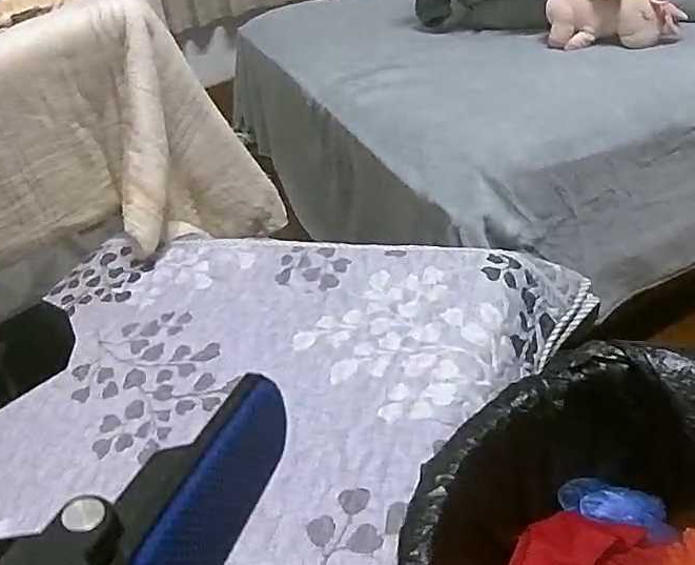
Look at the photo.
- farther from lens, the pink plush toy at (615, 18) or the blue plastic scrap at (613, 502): The pink plush toy.
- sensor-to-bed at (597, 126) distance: 92.2 centimeters.
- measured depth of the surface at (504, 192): 87.5 centimeters.
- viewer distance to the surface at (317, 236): 175.3 centimeters.
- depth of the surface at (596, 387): 42.9 centimeters.
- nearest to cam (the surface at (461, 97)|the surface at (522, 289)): The surface at (522, 289).
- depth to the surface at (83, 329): 69.5 centimeters.
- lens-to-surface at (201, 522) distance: 9.8 centimeters.
